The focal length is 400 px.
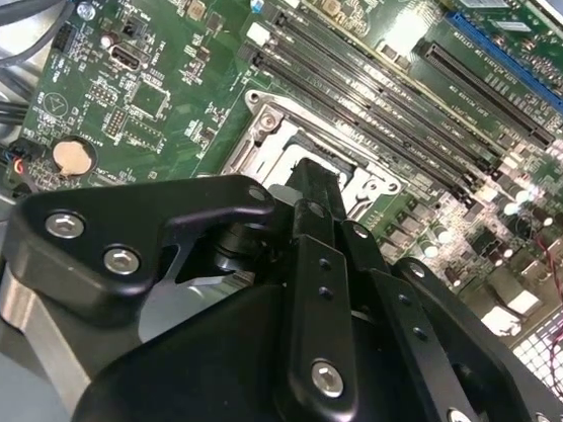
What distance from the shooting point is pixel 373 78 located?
0.204 m

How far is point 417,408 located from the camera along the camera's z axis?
67 mm

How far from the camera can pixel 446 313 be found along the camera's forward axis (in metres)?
0.103

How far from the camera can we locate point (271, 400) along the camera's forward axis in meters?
0.064

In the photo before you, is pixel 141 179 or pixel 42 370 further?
pixel 141 179

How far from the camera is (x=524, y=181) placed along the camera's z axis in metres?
0.236

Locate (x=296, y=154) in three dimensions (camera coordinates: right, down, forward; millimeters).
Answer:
(8, -31, 216)

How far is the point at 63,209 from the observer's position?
0.074 m

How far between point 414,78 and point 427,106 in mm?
17

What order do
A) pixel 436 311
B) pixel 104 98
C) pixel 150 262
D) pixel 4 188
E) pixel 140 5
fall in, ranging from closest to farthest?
pixel 150 262 < pixel 436 311 < pixel 140 5 < pixel 104 98 < pixel 4 188

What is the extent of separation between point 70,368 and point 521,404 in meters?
0.085

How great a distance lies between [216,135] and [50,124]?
0.089 meters

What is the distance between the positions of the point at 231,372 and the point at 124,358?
17 millimetres

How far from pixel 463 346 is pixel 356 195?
14.2 centimetres

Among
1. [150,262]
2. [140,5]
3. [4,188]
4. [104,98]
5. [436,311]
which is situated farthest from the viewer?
[4,188]

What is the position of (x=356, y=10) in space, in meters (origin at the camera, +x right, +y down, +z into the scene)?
(0.037, -0.097, 0.191)

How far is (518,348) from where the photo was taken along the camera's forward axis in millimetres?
245

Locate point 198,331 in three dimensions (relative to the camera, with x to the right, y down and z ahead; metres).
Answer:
(-0.014, 0.021, 0.070)

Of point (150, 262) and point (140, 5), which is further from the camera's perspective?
point (140, 5)

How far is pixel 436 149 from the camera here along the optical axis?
0.728ft

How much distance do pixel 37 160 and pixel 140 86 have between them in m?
0.075

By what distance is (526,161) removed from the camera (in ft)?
0.757

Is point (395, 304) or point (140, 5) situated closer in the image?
point (395, 304)
